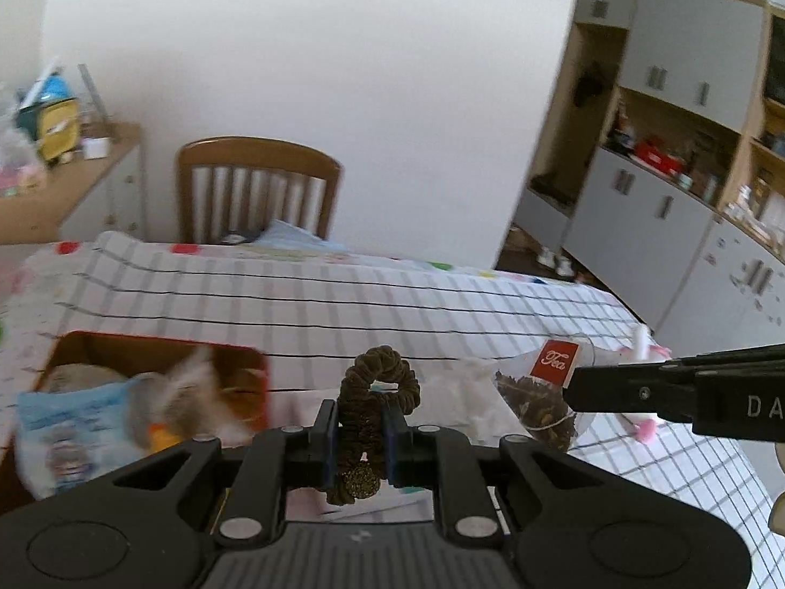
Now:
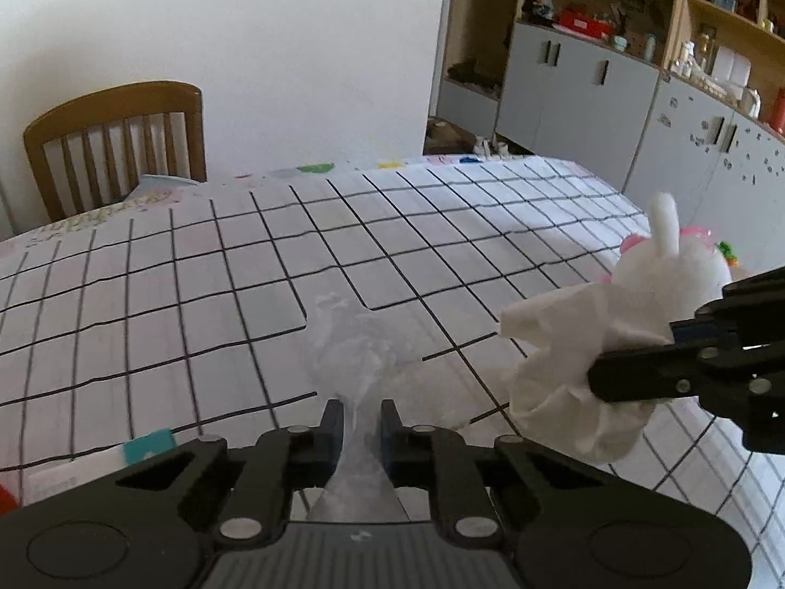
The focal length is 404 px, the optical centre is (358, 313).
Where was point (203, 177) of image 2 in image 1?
[326, 238]
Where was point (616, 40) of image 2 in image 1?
[682, 178]
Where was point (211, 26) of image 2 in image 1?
[355, 112]
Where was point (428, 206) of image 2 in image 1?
[507, 308]
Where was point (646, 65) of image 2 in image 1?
[703, 205]
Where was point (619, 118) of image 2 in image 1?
[671, 252]
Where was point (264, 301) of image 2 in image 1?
[416, 340]
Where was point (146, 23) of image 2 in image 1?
[304, 93]
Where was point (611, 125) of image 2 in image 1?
[664, 257]
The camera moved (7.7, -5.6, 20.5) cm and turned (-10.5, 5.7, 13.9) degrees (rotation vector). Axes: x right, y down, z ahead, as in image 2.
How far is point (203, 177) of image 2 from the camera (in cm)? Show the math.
In image 1: (326, 238)
Lens distortion: too large to triangulate
Depth by eye ~ 82.8 cm
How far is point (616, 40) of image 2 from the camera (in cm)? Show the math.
In image 1: (682, 178)
Lens distortion: too large to triangulate
Depth by eye ~ 136.5 cm
